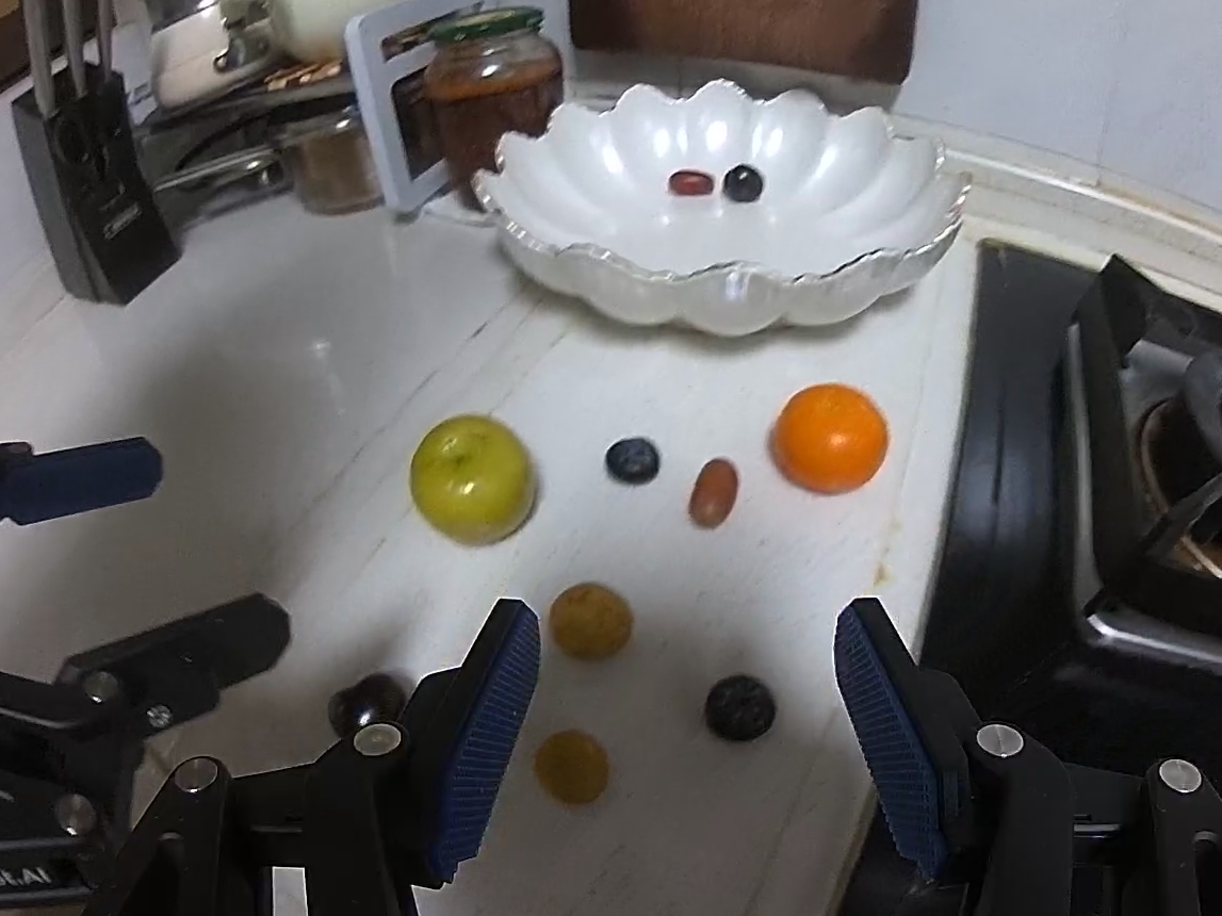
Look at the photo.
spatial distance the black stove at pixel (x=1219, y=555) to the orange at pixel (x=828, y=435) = 0.184m.
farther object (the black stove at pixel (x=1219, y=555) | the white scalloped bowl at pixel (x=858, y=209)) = The white scalloped bowl.
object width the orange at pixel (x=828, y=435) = 0.045m.
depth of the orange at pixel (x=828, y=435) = 0.248m.
